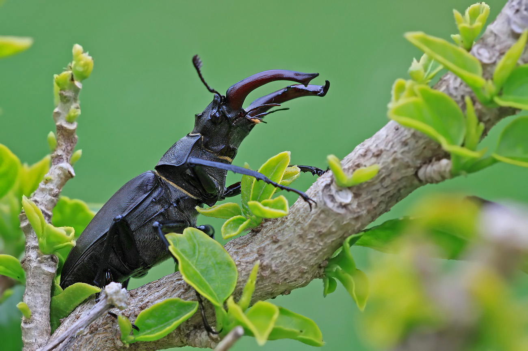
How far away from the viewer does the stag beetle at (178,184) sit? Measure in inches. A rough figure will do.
About 5 in.

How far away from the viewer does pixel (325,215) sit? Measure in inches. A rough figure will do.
About 3 in.

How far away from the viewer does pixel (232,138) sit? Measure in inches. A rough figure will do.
About 5 in.

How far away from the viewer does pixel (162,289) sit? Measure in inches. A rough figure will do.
About 4 in.

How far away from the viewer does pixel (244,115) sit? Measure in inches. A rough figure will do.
About 5 in.

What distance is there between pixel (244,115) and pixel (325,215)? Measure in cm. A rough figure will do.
About 5 cm.

